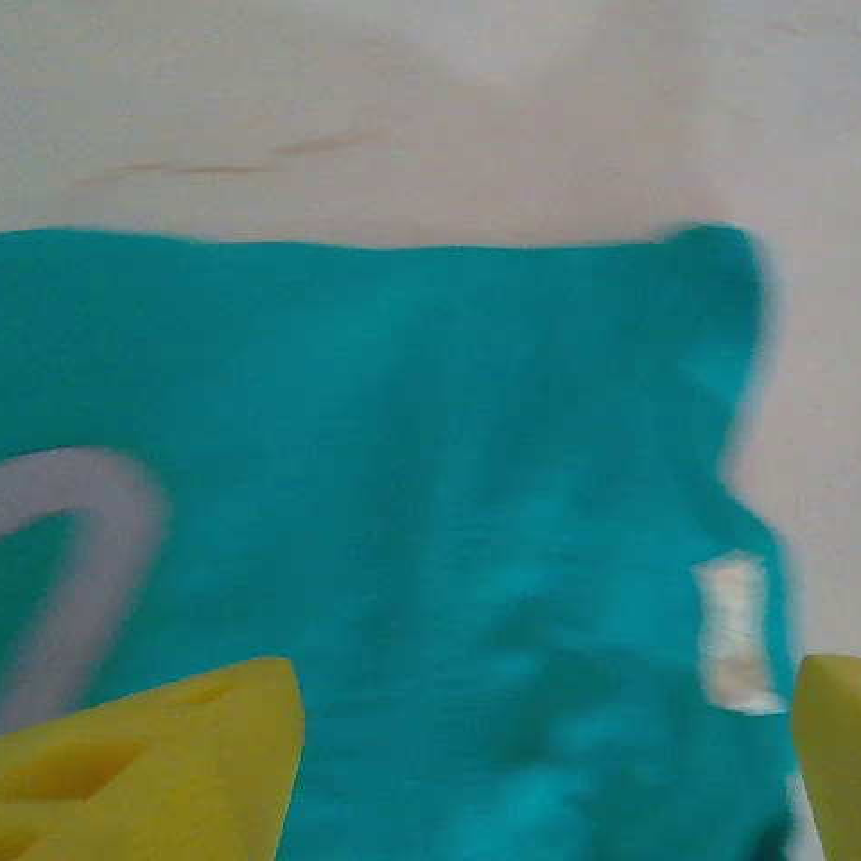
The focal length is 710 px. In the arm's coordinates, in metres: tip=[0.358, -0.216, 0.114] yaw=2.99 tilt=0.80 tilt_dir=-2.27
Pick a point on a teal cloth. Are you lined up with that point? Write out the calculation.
Teal cloth: pixel (433, 461)
Spot straight below the gripper: (403, 651)
Gap right in the picture ≈ 0.006 m
Gap up in the picture ≈ 0.041 m
Picture right, in the arm's axes = (cos(yaw), sin(yaw)) = (cos(2.99), sin(2.99)) = (-0.989, 0.151)
Picture up, in the arm's axes = (-sin(yaw), cos(yaw)) = (-0.151, -0.989)
Move = gap right × picture right + gap up × picture up = 0.006 × (-0.989, 0.151) + 0.041 × (-0.151, -0.989) = (-0.012, -0.040) m
Target = tip + move = (0.358, -0.216) + (-0.012, -0.040) = (0.346, -0.256) m
Length of the move = √((-0.012)² + (-0.040)²) = 0.042 m
Lined up (within 0.02 m)? 0.042 ≥ 0.02, so no
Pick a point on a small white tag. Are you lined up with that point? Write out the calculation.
Small white tag: pixel (736, 664)
Spot straight below the gripper: (403, 651)
Gap right in the picture ≈ 0.086 m
Gap up in the picture ≈ -0.007 m
Picture right, in the arm's axes = (cos(yaw), sin(yaw)) = (cos(2.99), sin(2.99)) = (-0.989, 0.151)
Picture up, in the arm's axes = (-sin(yaw), cos(yaw)) = (-0.151, -0.989)
Move = gap right × picture right + gap up × picture up = 0.086 × (-0.989, 0.151) + (-0.007) × (-0.151, -0.989) = (-0.084, 0.020) m
Target = tip + move = (0.358, -0.216) + (-0.084, 0.020) = (0.274, -0.196) m
Length of the move = √((-0.084)² + 0.020²) = 0.086 m
Lined up (within 0.02 m)? 0.086 ≥ 0.02, so no
